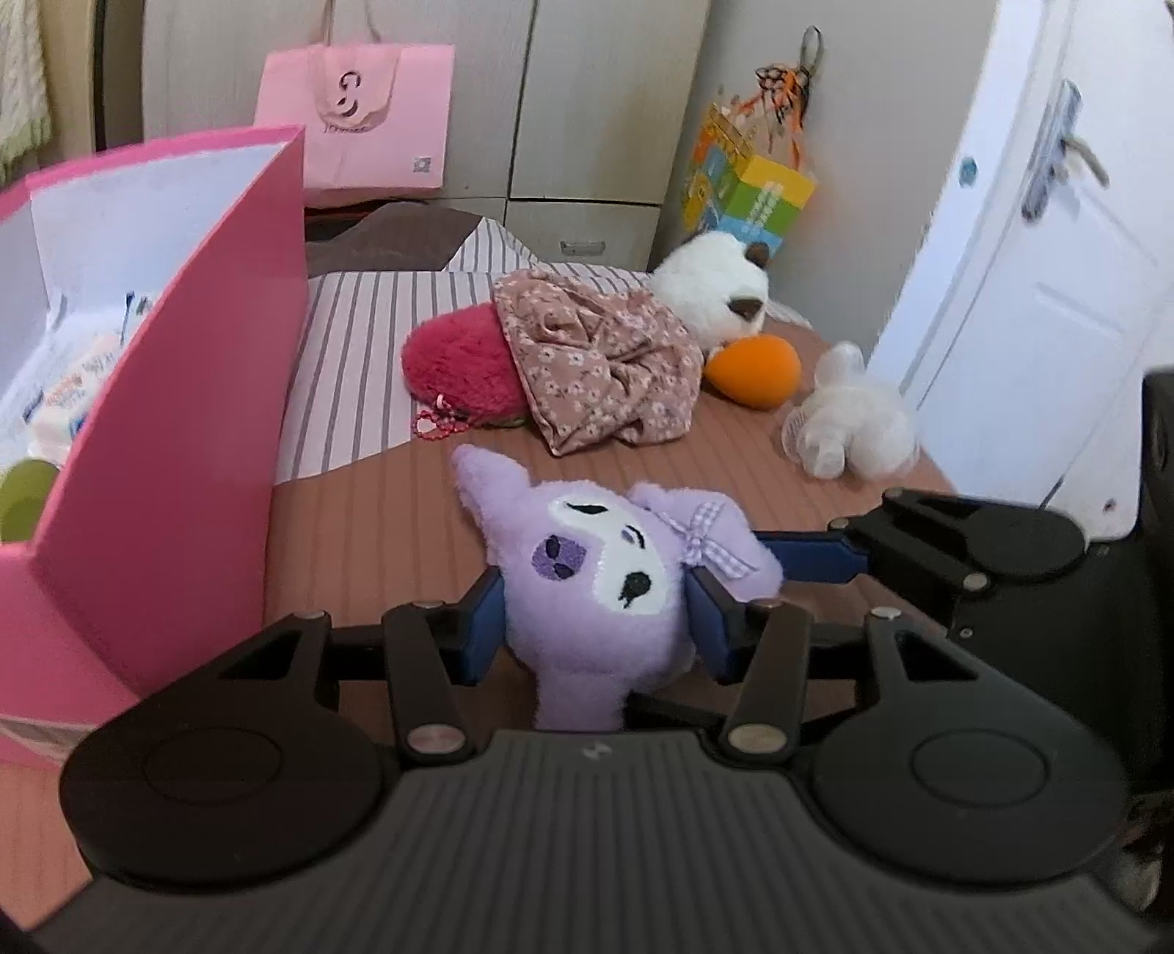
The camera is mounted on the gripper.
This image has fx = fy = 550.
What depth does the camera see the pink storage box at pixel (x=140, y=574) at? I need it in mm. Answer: 70 mm
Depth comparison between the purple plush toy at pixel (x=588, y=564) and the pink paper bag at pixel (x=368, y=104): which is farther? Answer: The pink paper bag
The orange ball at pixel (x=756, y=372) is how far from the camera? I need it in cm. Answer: 27.7 cm
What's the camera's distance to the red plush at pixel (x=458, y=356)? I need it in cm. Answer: 22.4 cm
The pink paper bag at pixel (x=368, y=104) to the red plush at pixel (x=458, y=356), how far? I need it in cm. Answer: 71.7 cm
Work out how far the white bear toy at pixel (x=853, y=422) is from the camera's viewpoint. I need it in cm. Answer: 24.4 cm
